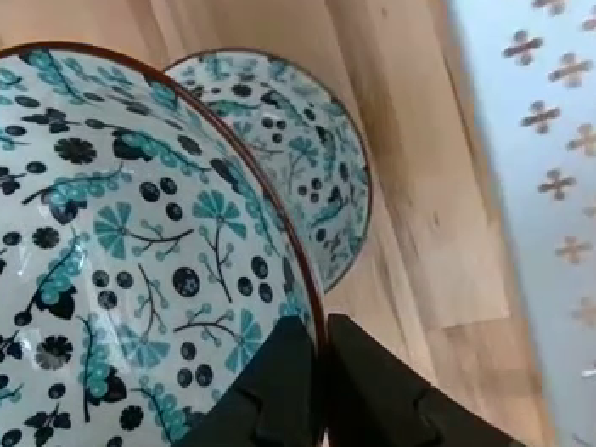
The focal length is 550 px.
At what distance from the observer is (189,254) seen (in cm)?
14.0

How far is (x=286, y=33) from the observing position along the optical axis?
0.914 feet

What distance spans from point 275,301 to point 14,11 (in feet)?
0.951

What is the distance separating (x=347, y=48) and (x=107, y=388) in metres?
0.195

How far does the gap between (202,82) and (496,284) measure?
0.561ft

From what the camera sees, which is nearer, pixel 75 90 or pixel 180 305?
pixel 75 90

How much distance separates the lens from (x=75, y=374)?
0.151 meters

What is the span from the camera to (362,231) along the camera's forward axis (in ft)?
0.766

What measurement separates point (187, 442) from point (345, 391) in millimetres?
27

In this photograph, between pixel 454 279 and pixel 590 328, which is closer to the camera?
pixel 590 328

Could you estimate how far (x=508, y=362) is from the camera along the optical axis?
28.5cm

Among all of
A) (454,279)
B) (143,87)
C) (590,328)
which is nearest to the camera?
(143,87)

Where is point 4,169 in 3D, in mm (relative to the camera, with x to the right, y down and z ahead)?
(-74, -14, 135)

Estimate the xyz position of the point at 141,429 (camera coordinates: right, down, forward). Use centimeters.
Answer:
(-4.3, 5.7, 14.7)

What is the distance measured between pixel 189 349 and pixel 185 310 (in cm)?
1.1

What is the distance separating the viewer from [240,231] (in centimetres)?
12.9

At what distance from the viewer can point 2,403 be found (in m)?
0.143

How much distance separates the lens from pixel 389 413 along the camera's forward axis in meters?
0.066

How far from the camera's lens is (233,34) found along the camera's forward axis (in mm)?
286

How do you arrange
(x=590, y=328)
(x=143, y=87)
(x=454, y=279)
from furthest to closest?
(x=454, y=279)
(x=590, y=328)
(x=143, y=87)

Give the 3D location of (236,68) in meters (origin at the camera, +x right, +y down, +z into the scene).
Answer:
(-0.026, -0.065, 0.233)

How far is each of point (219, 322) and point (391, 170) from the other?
0.164 meters

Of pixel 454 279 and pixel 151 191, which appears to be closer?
pixel 151 191
